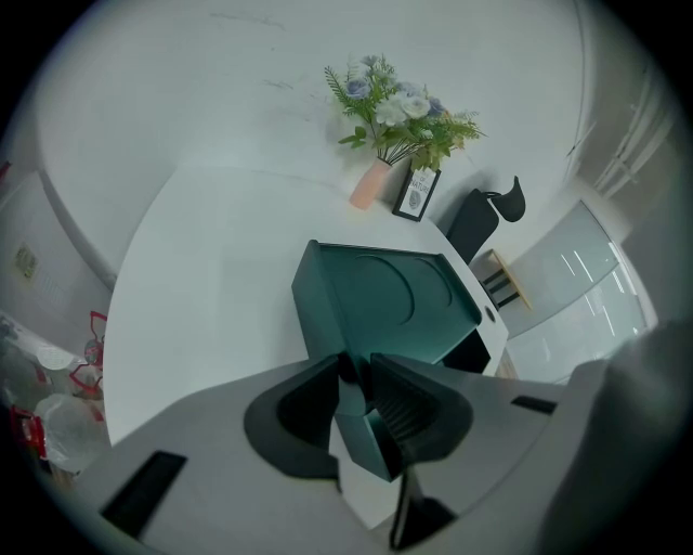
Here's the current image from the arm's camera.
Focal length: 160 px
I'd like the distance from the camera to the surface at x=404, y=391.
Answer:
about 0.069 m
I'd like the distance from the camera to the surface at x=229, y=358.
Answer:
about 0.121 m
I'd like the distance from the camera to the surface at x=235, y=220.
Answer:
about 0.208 m
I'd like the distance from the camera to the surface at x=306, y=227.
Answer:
about 0.271 m
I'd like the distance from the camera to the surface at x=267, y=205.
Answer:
about 0.258 m
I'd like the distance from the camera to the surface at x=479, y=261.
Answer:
about 1.955 m
